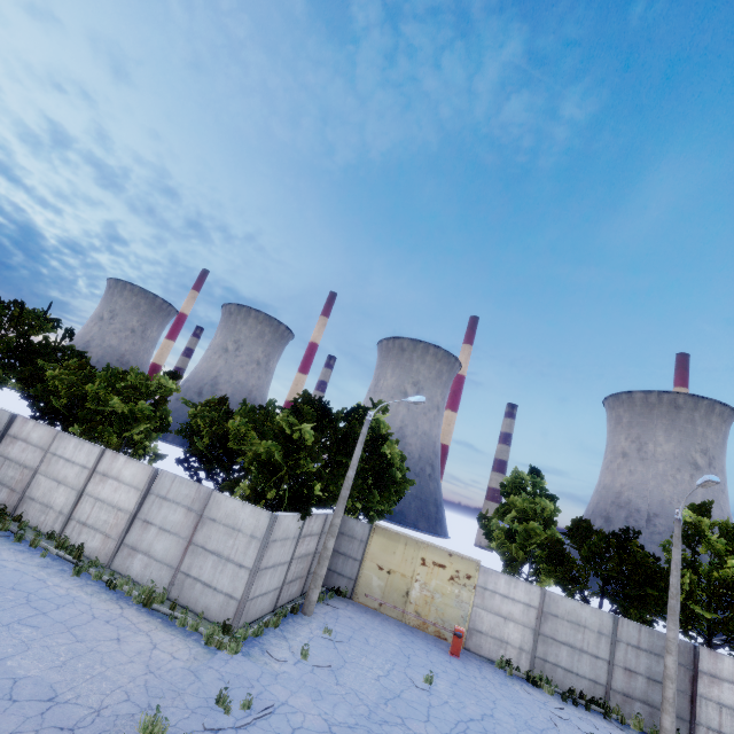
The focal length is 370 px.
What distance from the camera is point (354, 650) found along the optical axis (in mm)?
13492

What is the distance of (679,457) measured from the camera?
75312 mm

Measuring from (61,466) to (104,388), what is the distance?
18.9 ft

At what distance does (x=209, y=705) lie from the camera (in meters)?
8.37

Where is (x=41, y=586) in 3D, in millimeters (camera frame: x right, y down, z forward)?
(-9655, 6522, 10898)

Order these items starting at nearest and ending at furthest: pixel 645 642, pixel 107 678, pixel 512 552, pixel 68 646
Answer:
pixel 107 678 → pixel 68 646 → pixel 645 642 → pixel 512 552

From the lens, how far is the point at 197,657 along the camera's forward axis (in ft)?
32.8

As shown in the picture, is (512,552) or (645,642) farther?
(512,552)

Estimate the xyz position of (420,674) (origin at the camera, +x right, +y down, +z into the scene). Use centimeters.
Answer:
(193, 1117, 1331)

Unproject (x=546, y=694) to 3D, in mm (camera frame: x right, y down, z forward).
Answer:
(7496, 13676, 15328)

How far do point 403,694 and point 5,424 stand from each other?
19891 millimetres

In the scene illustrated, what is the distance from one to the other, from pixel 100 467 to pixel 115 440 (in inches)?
104

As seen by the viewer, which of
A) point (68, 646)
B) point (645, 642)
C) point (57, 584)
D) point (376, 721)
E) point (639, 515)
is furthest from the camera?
point (639, 515)

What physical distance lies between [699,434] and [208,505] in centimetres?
9787

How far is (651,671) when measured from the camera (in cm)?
1566

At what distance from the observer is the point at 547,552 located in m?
21.1

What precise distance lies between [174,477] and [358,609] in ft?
36.0

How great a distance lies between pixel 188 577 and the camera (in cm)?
1274

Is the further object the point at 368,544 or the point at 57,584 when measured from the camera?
the point at 368,544

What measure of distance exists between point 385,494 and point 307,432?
32.1 feet

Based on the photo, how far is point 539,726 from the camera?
12.5 m

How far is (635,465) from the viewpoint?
78.8 meters

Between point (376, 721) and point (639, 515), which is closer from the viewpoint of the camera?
point (376, 721)
